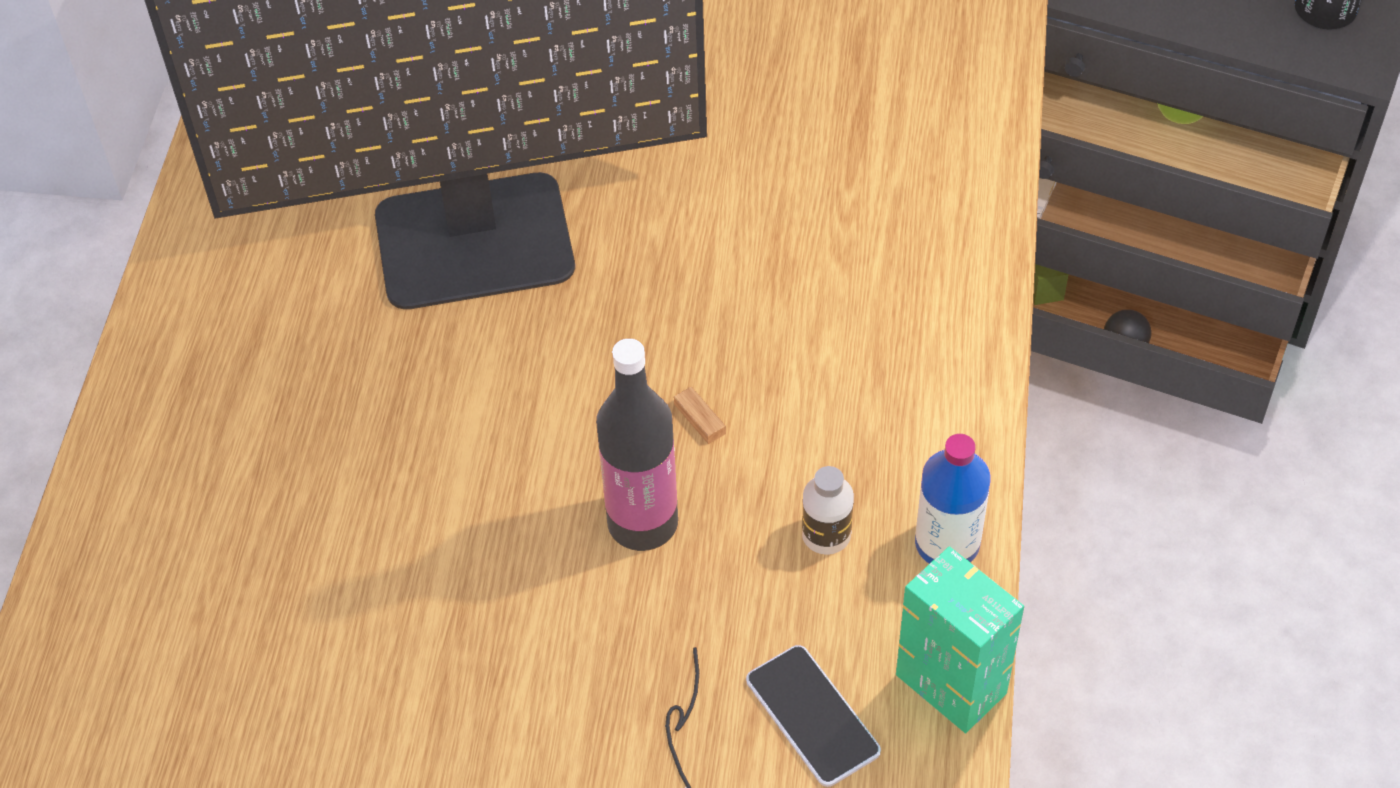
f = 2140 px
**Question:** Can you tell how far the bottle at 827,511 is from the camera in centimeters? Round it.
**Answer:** That's 219 cm.

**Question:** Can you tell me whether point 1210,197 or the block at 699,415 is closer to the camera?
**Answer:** the block at 699,415

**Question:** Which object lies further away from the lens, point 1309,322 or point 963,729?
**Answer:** It's point 1309,322.

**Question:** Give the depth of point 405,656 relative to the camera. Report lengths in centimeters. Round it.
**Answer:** Roughly 219 cm from the viewpoint.

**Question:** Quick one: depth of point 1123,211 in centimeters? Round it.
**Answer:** Its depth is about 306 cm.

